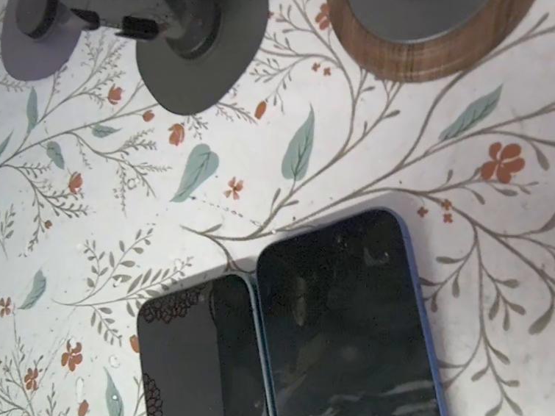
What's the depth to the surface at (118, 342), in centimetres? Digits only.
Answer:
27.1
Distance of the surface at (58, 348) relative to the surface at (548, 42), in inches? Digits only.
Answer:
11.3
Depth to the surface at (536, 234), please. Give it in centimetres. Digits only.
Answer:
17.3
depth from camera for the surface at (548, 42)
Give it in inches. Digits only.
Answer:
7.3
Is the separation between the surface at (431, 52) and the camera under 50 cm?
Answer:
Yes.
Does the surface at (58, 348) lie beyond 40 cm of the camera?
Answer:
No.
